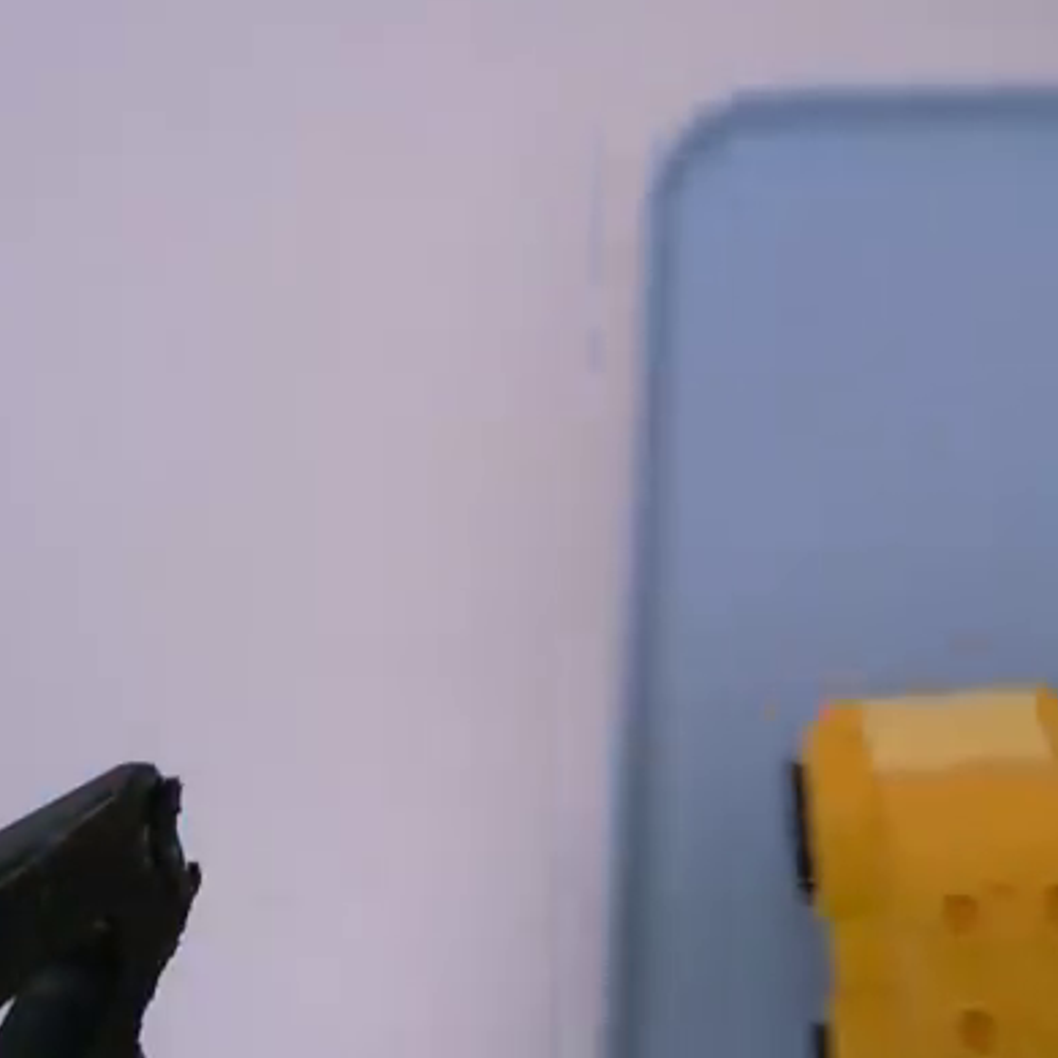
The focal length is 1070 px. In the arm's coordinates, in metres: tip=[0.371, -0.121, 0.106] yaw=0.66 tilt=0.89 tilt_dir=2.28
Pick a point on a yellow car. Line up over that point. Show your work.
Yellow car: pixel (956, 817)
Spot straight below the gripper: (747, 883)
Gap right in the picture ~ 0.038 m
Gap up in the picture ~ 0.008 m
Picture right, in the arm's axes = (cos(yaw), sin(yaw)) = (cos(0.66), sin(0.66)) = (0.790, 0.613)
Picture up, in the arm's axes = (-sin(yaw), cos(yaw)) = (-0.613, 0.790)
Move = gap right * picture right + gap up * picture up = 0.038 * (0.790, 0.613) + 0.008 * (-0.613, 0.790) = (0.025, 0.030) m
New position = tip + move = (0.371, -0.121) + (0.025, 0.030) = (0.396, -0.091) m
Distance to move = sqrt(0.025**2 + 0.030**2) = 0.039 m
Lined up to begin with (within 0.02 m)? 0.039 >= 0.02, so no
